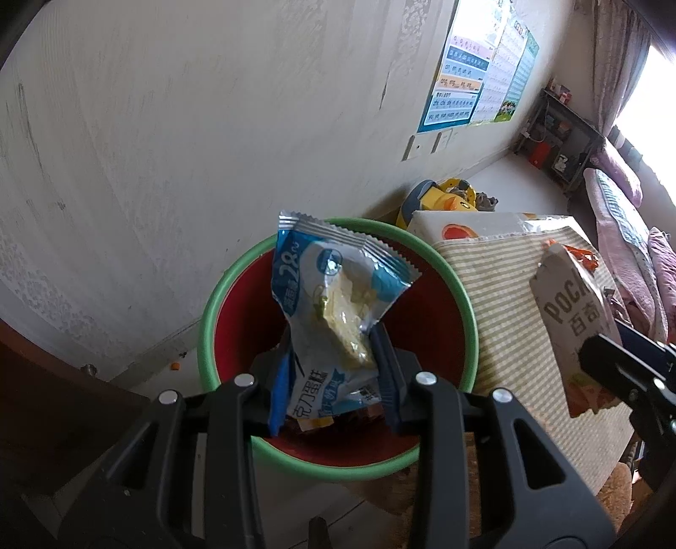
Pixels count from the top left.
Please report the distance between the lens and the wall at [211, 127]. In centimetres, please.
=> 29.0
